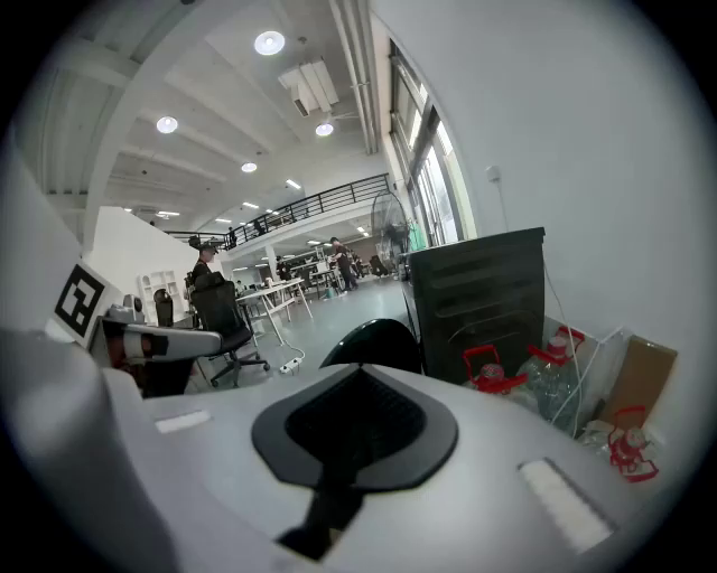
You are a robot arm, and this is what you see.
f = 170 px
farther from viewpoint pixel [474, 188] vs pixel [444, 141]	Pixel [444, 141]
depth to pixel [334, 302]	3.91 metres
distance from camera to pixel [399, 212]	1.45 metres
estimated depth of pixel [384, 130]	3.98 metres
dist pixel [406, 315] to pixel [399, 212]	1.38 metres
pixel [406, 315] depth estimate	2.25 metres
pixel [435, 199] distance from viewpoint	2.73 metres
